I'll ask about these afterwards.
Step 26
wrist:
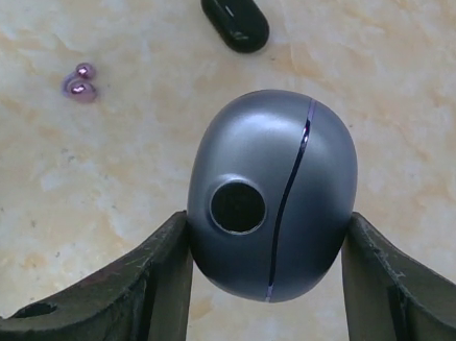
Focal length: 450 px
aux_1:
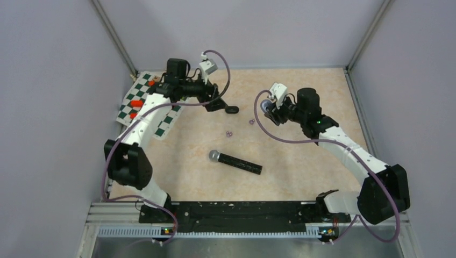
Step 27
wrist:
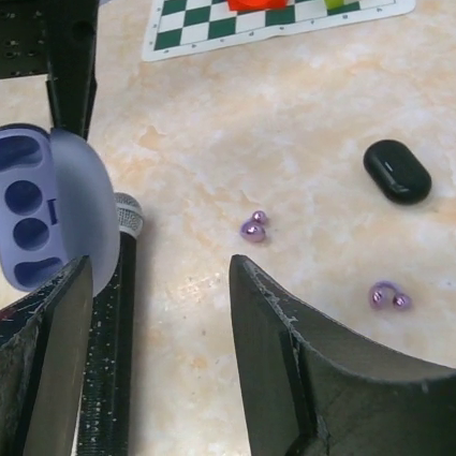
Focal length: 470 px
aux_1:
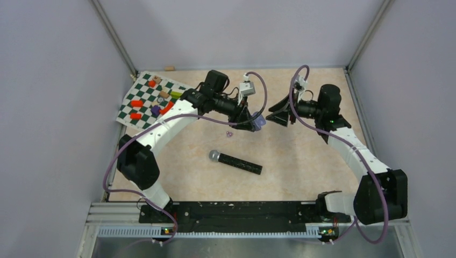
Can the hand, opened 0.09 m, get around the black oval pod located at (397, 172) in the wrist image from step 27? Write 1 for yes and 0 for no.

1

